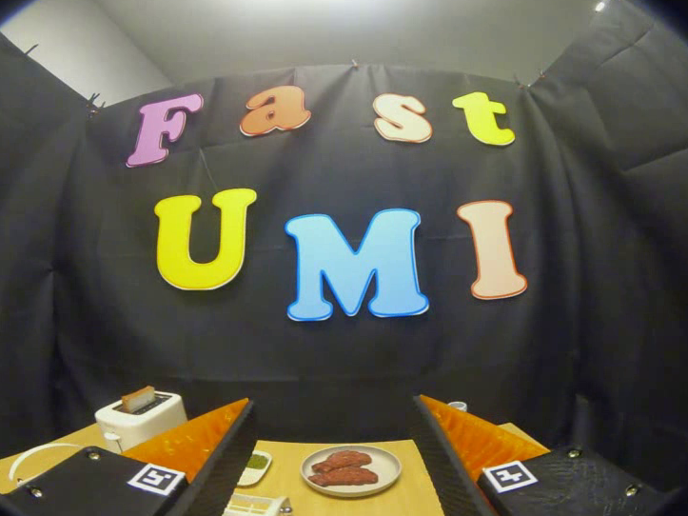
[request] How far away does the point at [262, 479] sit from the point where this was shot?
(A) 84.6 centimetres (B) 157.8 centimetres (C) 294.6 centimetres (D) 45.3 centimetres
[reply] (D) 45.3 centimetres
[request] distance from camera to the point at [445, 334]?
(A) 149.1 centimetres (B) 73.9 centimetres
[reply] (B) 73.9 centimetres
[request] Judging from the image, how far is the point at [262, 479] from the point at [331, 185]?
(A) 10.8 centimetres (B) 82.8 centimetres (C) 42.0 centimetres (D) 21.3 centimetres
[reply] (B) 82.8 centimetres
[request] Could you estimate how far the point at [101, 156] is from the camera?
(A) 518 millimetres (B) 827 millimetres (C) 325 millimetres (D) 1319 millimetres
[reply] (B) 827 millimetres
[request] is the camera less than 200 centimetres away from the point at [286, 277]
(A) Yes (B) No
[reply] (A) Yes
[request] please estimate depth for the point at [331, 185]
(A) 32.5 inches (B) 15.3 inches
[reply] (A) 32.5 inches
